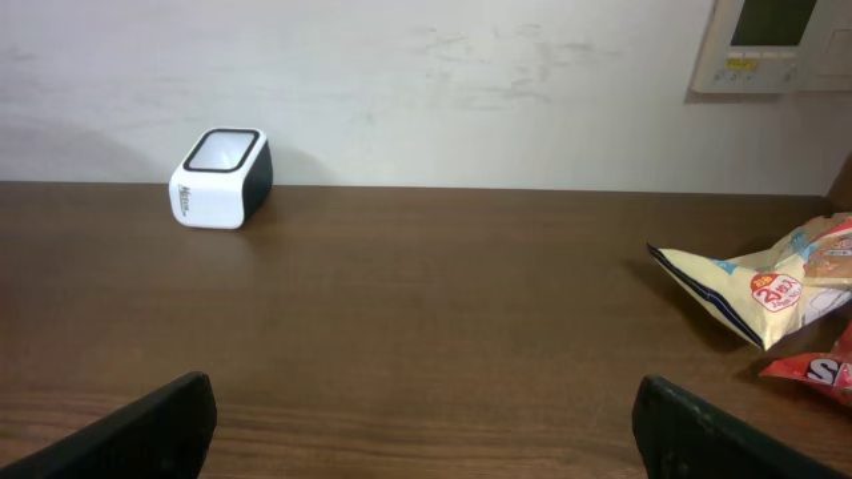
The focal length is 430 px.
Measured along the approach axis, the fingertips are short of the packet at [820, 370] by 15.9 centimetres.
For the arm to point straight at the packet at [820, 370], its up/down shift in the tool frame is 13.3 centimetres down.
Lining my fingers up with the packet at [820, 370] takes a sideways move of 27.1 centimetres to the right.
